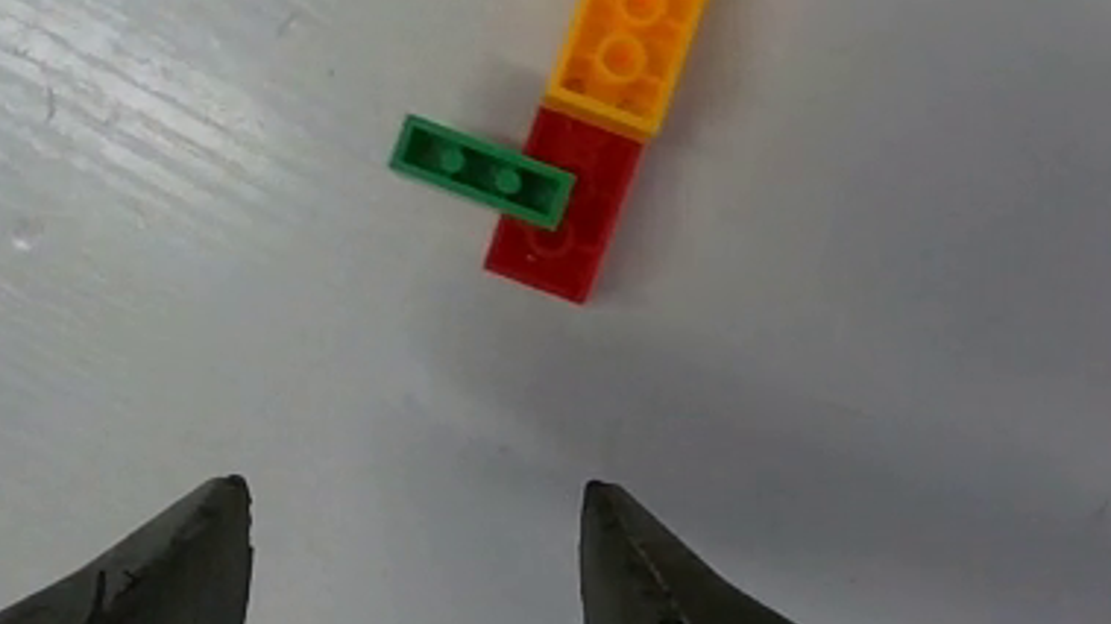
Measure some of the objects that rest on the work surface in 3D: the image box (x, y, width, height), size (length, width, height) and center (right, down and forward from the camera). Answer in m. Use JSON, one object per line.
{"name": "red toy brick", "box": [484, 105, 158, 197], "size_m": [0.024, 0.016, 0.018], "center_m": [0.001, -0.017, 0.171]}

